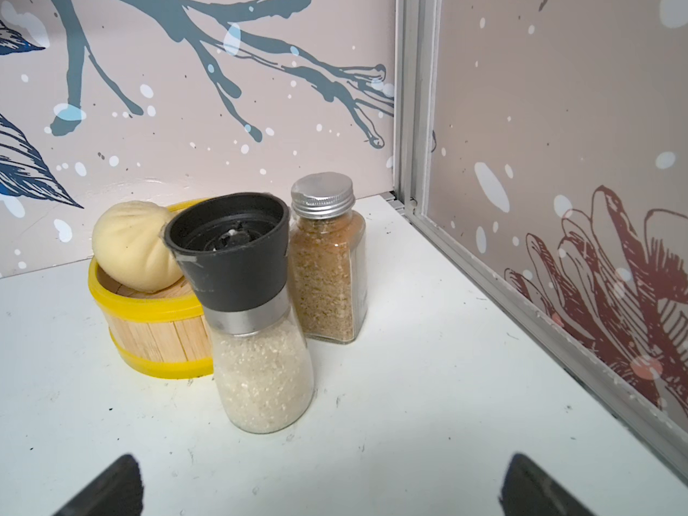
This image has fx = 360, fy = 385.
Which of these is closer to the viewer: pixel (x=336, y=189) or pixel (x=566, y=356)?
pixel (x=336, y=189)
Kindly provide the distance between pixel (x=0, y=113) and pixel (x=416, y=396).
approx. 50cm
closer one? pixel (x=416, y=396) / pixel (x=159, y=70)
pixel (x=416, y=396)
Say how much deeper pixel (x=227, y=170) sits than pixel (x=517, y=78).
approx. 14cm
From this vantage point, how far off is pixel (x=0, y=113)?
approx. 38cm
